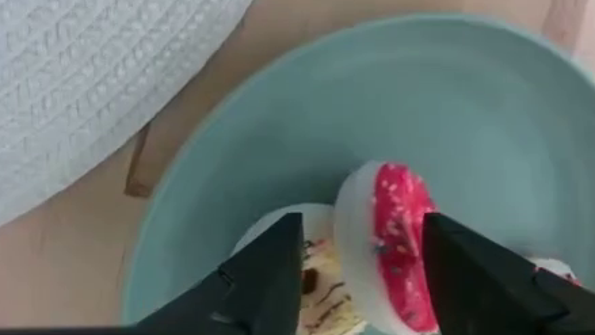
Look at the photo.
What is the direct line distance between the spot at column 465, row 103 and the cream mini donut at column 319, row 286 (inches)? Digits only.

3.0

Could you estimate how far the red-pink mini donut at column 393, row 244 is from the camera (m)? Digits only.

0.109

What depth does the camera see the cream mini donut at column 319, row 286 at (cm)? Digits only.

12.6

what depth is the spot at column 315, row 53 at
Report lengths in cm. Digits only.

12.7

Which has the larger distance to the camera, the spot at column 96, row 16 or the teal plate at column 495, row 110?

teal plate at column 495, row 110

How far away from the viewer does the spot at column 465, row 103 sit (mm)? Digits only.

141

